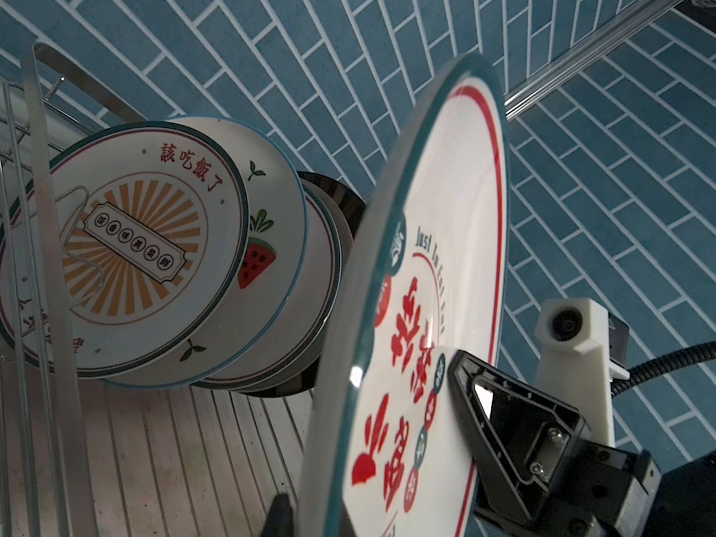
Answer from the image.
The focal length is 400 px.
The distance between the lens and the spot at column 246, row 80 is 53.7 centimetres.
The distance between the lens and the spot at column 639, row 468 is 21.9 centimetres.
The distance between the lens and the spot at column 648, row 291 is 68.0 centimetres.
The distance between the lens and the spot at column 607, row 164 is 75.7 centimetres.
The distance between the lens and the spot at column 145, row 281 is 25.3 centimetres.
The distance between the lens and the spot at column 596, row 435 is 25.7 centimetres.
